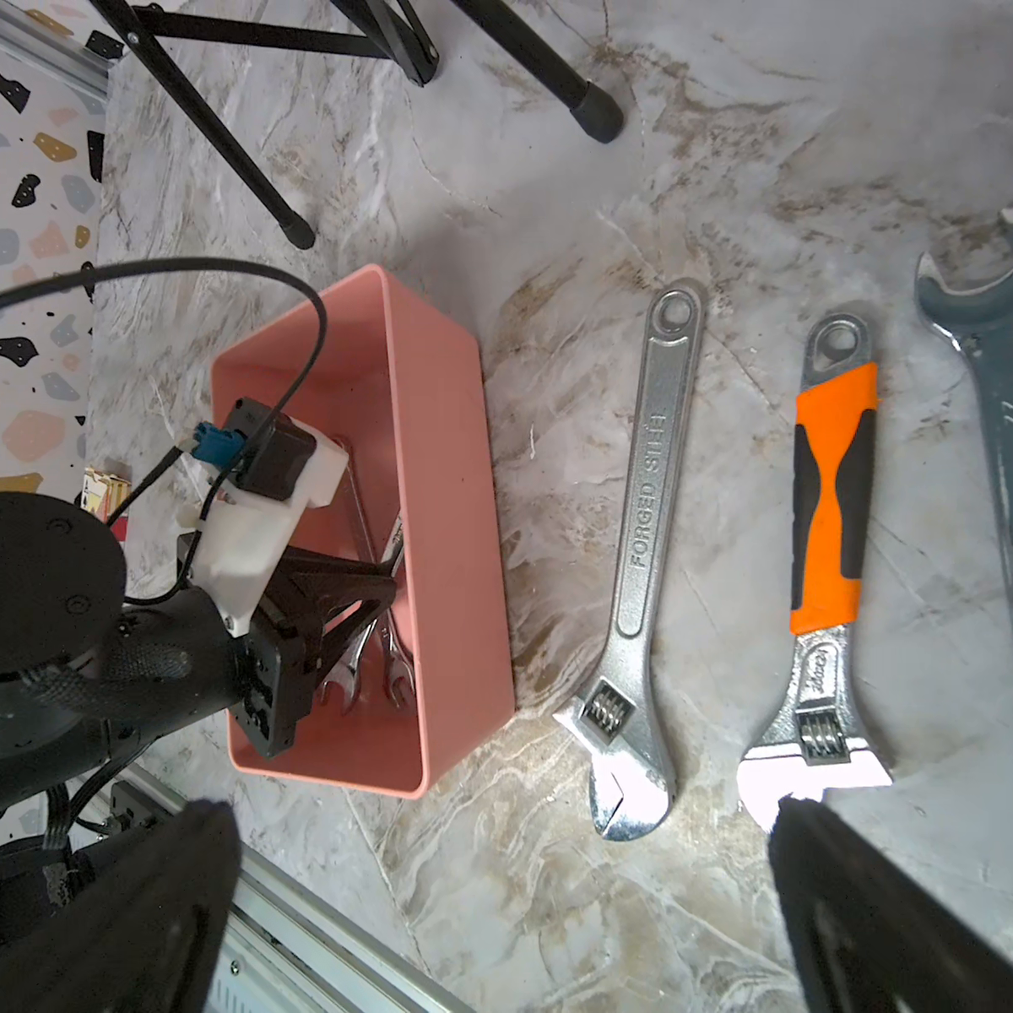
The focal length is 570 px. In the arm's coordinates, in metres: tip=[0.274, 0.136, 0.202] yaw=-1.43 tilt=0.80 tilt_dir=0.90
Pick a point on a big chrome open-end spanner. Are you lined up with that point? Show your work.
Big chrome open-end spanner: at (988, 322)
Where the gripper would land if lowered straight down: (760, 663)
Error right in the picture ≈ 0.083 m
Error up in the picture ≈ 0.124 m
Picture right, in the arm's axes = (cos(yaw), sin(yaw)) = (cos(-1.43), sin(-1.43)) = (0.140, -0.990)
Picture up, in the arm's axes = (-sin(yaw), cos(yaw)) = (0.990, 0.140)
Move = error right × picture right + error up × picture up = 0.083 × (0.140, -0.990) + 0.124 × (0.990, 0.140) = (0.134, -0.065) m
Target = tip + move = (0.274, 0.136) + (0.134, -0.065) = (0.408, 0.071) m
Length of the move = √(0.134² + (-0.065)²) = 0.149 m
Lined up (within 0.02 m)? 0.149 ≥ 0.02, so no
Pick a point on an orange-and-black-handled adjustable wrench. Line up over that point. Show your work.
Orange-and-black-handled adjustable wrench: at (809, 754)
Where the gripper would land if lowered straight down: (760, 663)
Error right in the picture ≈ 0.020 m
Error up in the picture ≈ -0.030 m
Picture right, in the arm's axes = (cos(yaw), sin(yaw)) = (cos(-1.43), sin(-1.43)) = (0.140, -0.990)
Picture up, in the arm's axes = (-sin(yaw), cos(yaw)) = (0.990, 0.140)
Move = error right × picture right + error up × picture up = 0.020 × (0.140, -0.990) + (-0.030) × (0.990, 0.140) = (-0.027, -0.024) m
Target = tip + move = (0.274, 0.136) + (-0.027, -0.024) = (0.247, 0.112) m
Length of the move = √((-0.027)² + (-0.024)²) = 0.036 m
Lined up before the move (within 0.02 m)? 0.036 ≥ 0.02, so no
